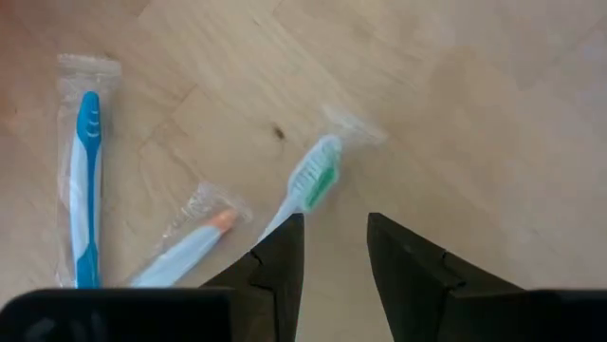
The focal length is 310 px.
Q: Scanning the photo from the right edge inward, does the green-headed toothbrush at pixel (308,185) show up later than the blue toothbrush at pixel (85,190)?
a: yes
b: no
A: b
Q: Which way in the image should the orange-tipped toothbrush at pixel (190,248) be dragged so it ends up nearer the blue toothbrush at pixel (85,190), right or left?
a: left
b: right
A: a
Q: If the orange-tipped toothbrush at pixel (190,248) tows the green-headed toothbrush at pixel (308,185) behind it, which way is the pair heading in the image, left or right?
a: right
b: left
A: b
